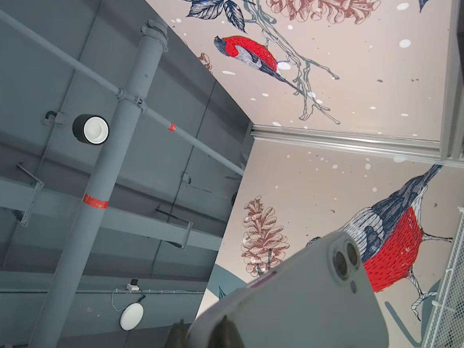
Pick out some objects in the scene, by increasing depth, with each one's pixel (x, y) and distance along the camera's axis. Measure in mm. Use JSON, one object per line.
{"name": "black cylindrical ceiling lamp", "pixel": [92, 129], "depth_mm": 1594}
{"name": "white round ceiling device", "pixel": [95, 128], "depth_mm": 1613}
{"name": "white round ceiling device", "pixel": [132, 316], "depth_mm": 2502}

